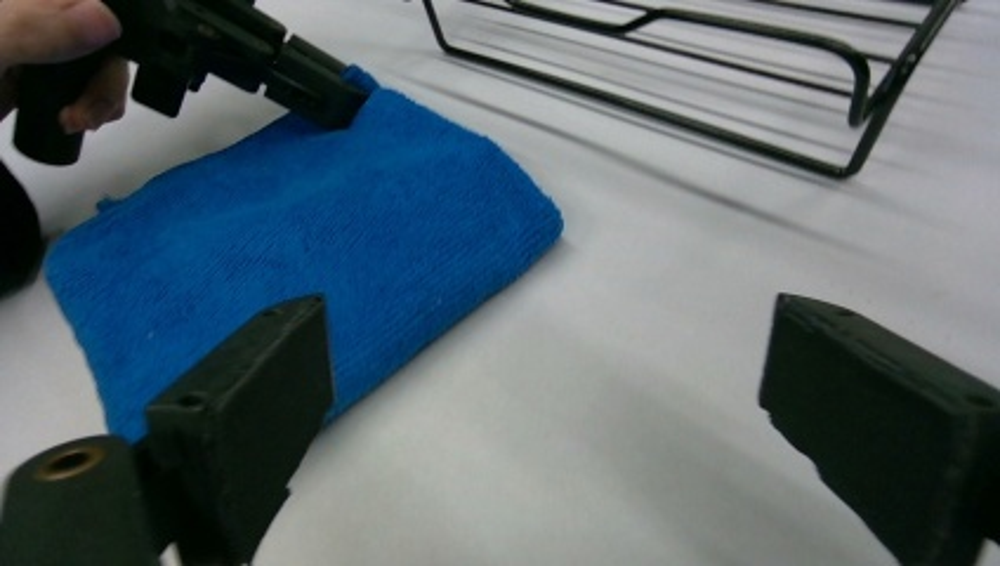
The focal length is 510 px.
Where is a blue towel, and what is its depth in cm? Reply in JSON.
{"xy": [387, 215], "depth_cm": 17.9}
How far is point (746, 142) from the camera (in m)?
0.186
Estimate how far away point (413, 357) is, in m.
0.170
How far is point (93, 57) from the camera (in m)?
0.201
